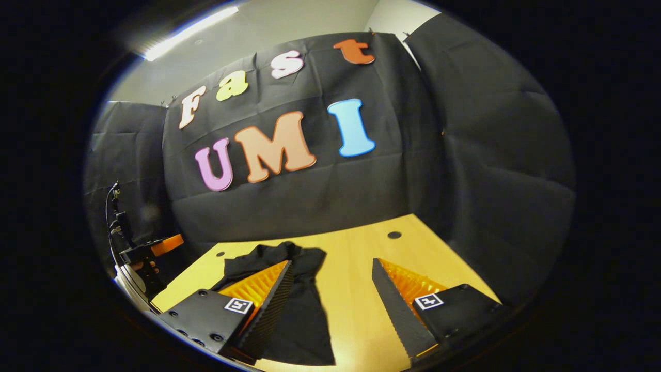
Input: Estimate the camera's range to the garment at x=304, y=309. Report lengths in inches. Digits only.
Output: 12.8
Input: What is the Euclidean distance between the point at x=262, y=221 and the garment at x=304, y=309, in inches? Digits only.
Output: 24.1
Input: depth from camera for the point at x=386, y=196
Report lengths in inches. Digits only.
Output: 30.3
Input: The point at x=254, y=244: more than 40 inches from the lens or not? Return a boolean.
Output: false
